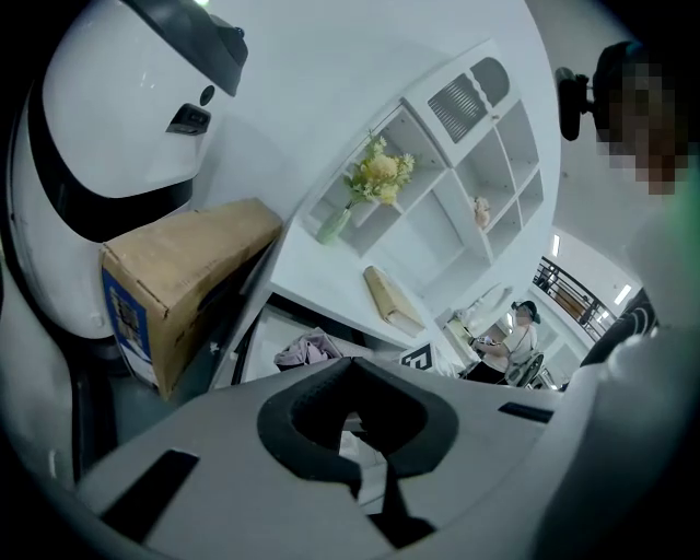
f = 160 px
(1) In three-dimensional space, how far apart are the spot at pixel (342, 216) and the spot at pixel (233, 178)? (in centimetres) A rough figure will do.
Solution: 60 centimeters
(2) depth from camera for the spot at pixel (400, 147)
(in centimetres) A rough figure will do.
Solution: 61 centimeters
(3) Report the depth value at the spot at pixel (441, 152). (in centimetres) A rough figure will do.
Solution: 47 centimeters
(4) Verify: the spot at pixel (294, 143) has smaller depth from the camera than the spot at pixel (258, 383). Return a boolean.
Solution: false
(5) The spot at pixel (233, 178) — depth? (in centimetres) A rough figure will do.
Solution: 59 centimeters
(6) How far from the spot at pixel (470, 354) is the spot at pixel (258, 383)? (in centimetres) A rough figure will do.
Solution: 186 centimeters
